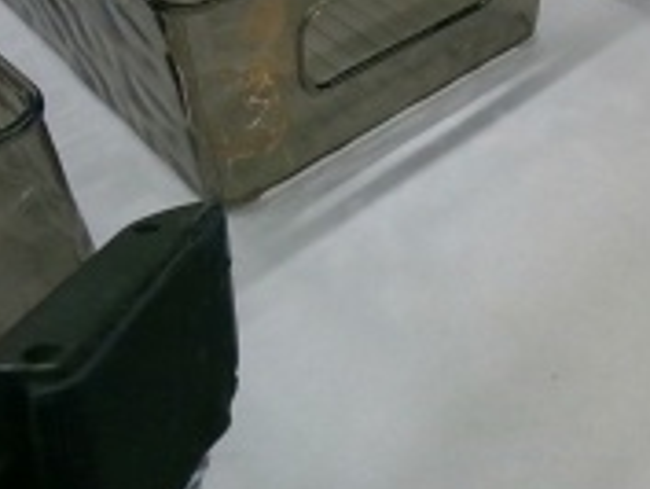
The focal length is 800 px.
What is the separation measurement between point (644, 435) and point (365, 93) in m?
0.135

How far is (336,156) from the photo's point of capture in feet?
0.888

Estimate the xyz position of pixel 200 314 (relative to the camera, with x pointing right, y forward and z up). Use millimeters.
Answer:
(-13, 90, -7)

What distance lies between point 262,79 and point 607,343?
0.402 ft

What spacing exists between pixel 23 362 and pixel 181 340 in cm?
1.9

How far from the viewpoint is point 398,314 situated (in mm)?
229

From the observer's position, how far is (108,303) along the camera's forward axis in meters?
0.077

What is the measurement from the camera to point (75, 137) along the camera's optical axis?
285mm

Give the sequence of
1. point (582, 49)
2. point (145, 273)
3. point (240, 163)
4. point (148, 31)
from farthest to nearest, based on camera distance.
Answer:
point (582, 49) → point (240, 163) → point (148, 31) → point (145, 273)

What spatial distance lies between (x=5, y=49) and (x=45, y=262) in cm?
14.8

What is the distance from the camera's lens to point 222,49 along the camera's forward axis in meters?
0.213

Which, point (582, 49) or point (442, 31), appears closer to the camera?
point (442, 31)

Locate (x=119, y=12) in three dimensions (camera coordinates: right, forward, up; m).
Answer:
(-0.055, 0.227, 0.064)

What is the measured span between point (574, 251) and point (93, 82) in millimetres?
173

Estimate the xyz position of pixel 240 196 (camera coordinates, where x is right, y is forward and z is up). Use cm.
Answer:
(-2.5, 25.5, 1.5)

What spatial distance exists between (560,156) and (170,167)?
129 mm

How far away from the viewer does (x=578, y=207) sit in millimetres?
249

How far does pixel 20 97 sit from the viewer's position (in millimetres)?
183

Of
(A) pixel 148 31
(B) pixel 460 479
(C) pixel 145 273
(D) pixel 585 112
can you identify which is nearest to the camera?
(C) pixel 145 273

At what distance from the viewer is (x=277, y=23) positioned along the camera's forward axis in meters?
0.217

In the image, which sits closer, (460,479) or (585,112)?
(460,479)

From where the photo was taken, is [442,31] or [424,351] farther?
[442,31]

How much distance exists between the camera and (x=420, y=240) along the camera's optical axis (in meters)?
0.245
